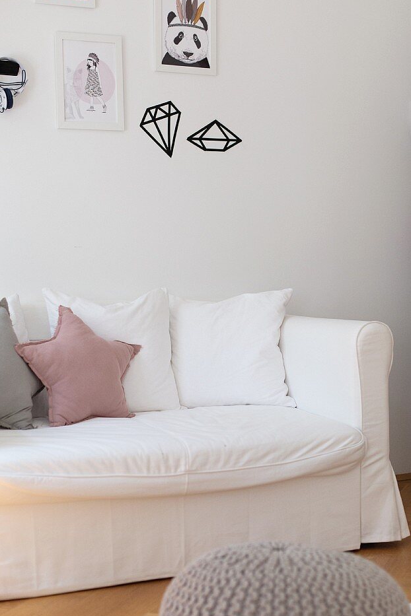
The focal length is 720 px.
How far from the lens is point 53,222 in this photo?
303cm

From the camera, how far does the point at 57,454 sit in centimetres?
205

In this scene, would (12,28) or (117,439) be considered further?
(12,28)

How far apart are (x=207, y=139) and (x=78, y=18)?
0.74m

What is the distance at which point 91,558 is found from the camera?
2.10m

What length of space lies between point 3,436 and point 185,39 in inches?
75.9

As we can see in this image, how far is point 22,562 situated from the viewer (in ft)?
6.69

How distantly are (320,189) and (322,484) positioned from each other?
1563 mm

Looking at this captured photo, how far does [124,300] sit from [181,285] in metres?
0.27

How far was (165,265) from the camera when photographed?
10.5 feet

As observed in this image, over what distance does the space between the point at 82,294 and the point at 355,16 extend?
1.85m

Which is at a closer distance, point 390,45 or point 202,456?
point 202,456

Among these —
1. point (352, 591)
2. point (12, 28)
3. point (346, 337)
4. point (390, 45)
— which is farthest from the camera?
point (390, 45)

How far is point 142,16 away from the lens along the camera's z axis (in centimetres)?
314

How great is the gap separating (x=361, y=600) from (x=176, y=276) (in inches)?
80.3

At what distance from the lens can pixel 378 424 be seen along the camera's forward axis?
244 centimetres

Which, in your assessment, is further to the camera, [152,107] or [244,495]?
[152,107]

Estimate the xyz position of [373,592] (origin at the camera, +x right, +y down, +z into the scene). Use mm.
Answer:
(321, 546, 1358)

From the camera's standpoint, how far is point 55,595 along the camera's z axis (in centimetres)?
207

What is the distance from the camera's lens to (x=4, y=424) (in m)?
2.39

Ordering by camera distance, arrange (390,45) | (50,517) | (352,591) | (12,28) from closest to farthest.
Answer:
(352,591)
(50,517)
(12,28)
(390,45)

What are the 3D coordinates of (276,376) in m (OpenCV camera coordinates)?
(0.28, 0.27, 2.83)

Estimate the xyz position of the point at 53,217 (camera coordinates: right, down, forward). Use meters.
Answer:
(-0.64, -0.38, 3.03)
